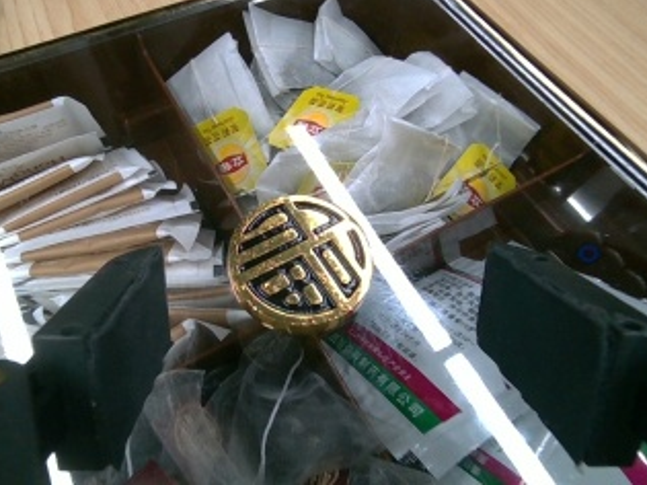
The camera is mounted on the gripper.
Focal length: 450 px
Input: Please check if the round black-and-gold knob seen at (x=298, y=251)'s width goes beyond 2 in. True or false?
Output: false
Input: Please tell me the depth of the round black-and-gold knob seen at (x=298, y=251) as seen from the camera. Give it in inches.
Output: 4.1 in
